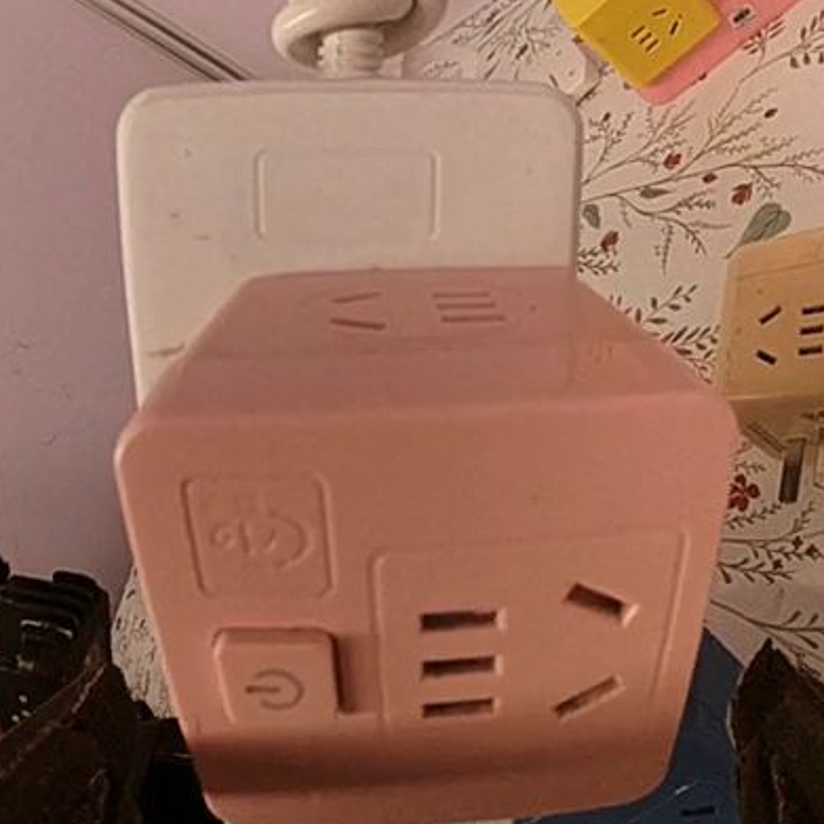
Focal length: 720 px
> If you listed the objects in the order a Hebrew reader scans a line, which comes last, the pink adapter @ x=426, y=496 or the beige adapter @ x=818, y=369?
the pink adapter
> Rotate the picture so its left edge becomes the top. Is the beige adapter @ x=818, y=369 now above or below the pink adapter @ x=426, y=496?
below
